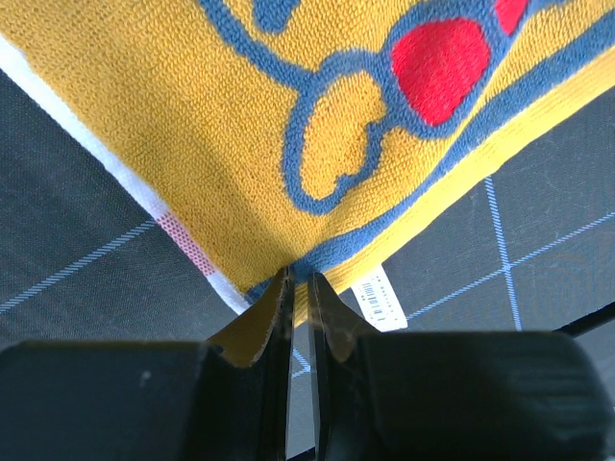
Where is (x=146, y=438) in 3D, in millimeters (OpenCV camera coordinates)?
(-12, 16, 29)

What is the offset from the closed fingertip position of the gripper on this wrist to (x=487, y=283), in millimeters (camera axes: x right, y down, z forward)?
(91, 7, 33)

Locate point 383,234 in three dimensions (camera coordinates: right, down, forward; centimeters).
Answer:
(2.8, 0.1, 13.9)

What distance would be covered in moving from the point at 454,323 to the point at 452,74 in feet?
0.422

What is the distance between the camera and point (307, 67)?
10.5cm

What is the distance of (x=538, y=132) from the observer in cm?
13.4

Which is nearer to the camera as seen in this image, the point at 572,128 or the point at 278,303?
the point at 278,303

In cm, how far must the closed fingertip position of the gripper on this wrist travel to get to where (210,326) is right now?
4.6

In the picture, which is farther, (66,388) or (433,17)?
(433,17)

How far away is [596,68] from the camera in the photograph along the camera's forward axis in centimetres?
12.4

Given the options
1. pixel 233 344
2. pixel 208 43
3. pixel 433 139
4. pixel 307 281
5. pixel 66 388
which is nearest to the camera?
pixel 66 388

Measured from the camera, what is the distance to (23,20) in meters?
0.088

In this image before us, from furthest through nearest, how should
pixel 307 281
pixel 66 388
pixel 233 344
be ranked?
pixel 307 281, pixel 233 344, pixel 66 388

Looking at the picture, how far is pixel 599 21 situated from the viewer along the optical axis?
11.7 cm

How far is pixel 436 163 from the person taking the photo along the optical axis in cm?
12.7

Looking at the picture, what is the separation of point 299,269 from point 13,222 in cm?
9.6

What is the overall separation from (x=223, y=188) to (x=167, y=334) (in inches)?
2.96

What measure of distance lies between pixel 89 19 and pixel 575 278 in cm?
23.1

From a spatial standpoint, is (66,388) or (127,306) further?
(127,306)

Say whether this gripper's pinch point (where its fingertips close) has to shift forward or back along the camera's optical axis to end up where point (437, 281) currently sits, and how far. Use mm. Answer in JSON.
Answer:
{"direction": "forward", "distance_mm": 25}

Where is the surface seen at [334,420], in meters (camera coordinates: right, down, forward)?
(0.004, 0.029, 0.058)

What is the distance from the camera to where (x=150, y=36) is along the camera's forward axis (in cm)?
9.4

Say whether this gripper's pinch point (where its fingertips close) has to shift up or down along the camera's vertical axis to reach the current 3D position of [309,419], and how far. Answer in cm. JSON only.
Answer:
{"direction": "down", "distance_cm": 8.9}

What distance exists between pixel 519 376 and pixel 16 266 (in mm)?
153

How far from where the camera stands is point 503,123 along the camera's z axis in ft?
0.423

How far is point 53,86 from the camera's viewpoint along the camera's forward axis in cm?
9.7

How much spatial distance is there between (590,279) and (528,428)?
215 mm
